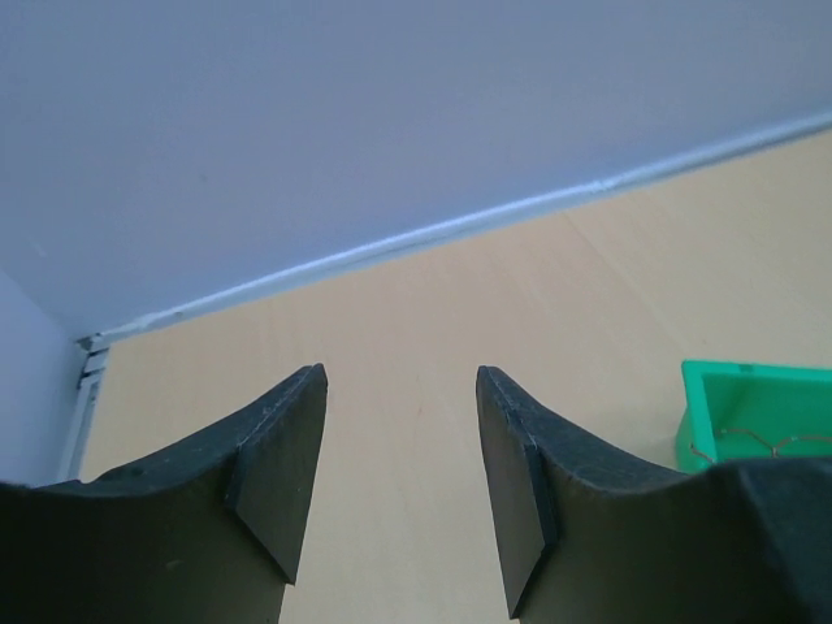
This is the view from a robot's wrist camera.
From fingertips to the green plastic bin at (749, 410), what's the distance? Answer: 273 mm
